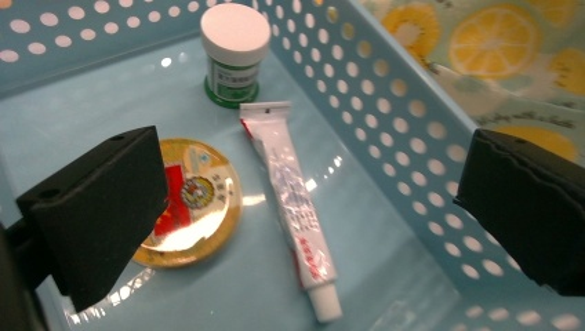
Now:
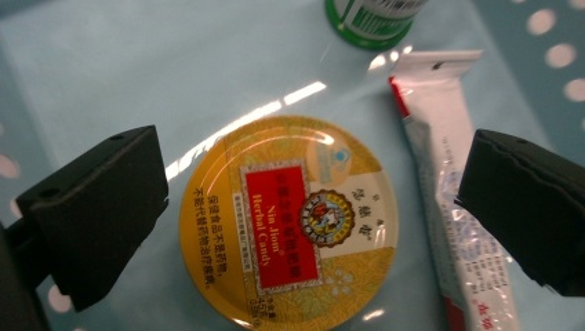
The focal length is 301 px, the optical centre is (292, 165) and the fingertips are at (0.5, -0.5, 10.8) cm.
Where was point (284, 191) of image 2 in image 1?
[170, 179]
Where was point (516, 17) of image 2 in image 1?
[312, 85]
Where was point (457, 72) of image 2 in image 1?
[283, 115]
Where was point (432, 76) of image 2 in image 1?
[267, 117]
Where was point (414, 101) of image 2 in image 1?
[254, 129]
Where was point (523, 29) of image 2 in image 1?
[317, 91]
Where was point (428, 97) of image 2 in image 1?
[263, 127]
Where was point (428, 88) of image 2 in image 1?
[264, 123]
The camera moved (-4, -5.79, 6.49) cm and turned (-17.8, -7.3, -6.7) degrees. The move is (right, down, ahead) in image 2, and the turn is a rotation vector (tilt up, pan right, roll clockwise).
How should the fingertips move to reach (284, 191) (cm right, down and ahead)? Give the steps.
Same point in image 1: (170, 179)
Lens distortion: small
Without the rotation = (170, 179) rotated by (17.8, 7.3, 6.7) degrees = (214, 73)
Shift in y = 73 - 191 = -118 px
Pixels from centre = 73 - 165 = -92 px
Depth = (focal length * move down - pixels from centre * move ahead) / shift = (301 * (-5.79) - (-92) * 6.49) / (-118) = (-1742.79 - (-597.08)) / (-118) = -1145.71 / (-118) = 9.7 cm
Right of the camera = (x - centre x) * depth / focal length = (284 - 292) * 9.7 / 301 = -0.3 cm
Down from the camera = (y - centre y) * depth / focal length = (191 - 165) * 9.7 / 301 = 0.8 cm
Offset = (right, down, depth) - fingertips = (-0.3, 0.8, 9.7) - (0.5, -0.5, 10.8) = (-0.8, 1.3, -1.1) cm
Between the fingers? yes
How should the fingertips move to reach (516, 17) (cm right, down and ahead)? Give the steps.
Same point in image 1: (312, 85)
Lens distortion: small
Without the rotation = (312, 85) rotated by (17.8, 7.3, 6.7) degrees = (374, -25)
Shift in x = 374 - 516 = -142 px
Pixels from centre = 374 - 292 = 82 px
Depth = (focal length * move right - pixels from centre * move ahead) / shift = (301 * (-4) - 82 * 6.49) / (-142) = (-1204 - 532.18) / (-142) = -1736.18 / (-142) = 12.2 cm
Right of the camera ≈ 9.2 cm
Down from the camera ≈ -6.1 cm
Offset = (right, down, depth) - fingertips = (9.2, -6.1, 12.2) - (0.5, -0.5, 10.8) = (8.7, -5.6, 1.4) cm
Between the fingers? no
